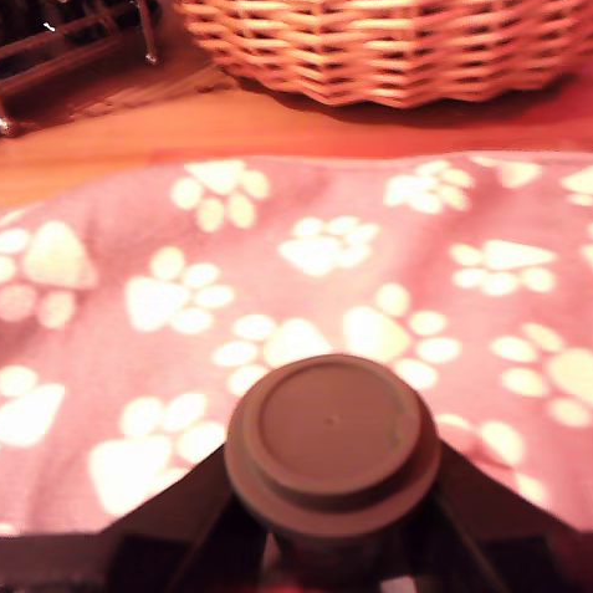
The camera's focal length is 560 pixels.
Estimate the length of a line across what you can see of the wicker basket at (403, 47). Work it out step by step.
Real size ≈ 17.1 cm
Edges: (210, 52), (592, 52)
Size in pixels = 592 - 210 = 382 px
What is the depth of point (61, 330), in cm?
16.2
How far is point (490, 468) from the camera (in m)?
0.130
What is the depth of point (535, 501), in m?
0.124
